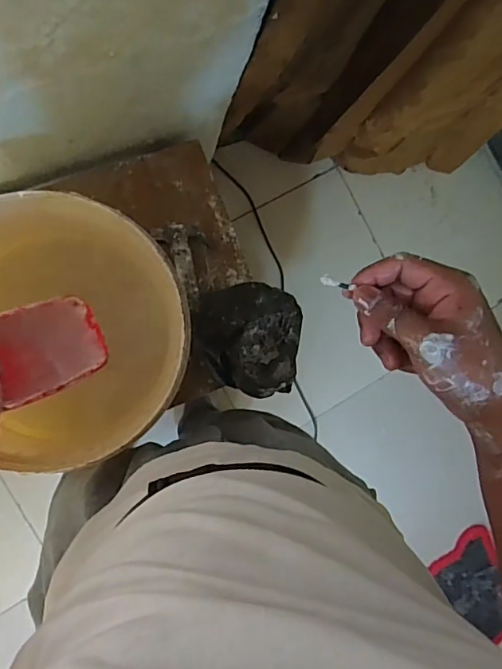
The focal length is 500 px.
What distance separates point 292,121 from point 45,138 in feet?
1.945

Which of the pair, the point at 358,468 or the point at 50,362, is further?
the point at 358,468

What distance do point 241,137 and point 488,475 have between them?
1.091 metres

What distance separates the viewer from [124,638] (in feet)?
0.888

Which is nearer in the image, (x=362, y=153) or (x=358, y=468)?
(x=362, y=153)

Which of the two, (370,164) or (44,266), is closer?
(44,266)

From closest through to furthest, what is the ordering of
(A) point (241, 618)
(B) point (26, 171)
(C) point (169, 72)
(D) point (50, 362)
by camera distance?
1. (A) point (241, 618)
2. (D) point (50, 362)
3. (C) point (169, 72)
4. (B) point (26, 171)

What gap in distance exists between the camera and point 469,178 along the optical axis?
1516 mm

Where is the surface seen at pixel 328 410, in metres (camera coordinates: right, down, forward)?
(0.219, 0.214, 1.420)

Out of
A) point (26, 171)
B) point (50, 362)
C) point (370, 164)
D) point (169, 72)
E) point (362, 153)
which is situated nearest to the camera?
point (50, 362)

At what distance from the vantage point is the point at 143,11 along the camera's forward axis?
555mm

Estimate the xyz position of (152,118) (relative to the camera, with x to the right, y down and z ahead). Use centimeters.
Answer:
(-16.5, -36.4, 84.7)

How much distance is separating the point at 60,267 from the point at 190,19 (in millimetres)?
374

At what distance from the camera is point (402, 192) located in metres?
1.428

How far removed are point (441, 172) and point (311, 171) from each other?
36.7cm

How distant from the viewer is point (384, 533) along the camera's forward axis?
1.563ft

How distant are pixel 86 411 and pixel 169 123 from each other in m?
0.530

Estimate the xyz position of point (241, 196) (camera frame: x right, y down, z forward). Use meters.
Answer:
(-0.025, -0.373, 1.361)

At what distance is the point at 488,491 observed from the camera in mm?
350

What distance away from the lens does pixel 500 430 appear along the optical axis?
1.036 ft

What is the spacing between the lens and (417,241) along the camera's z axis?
1457 mm

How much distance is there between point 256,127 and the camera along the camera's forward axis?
1.206m

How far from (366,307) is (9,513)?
48.28 inches
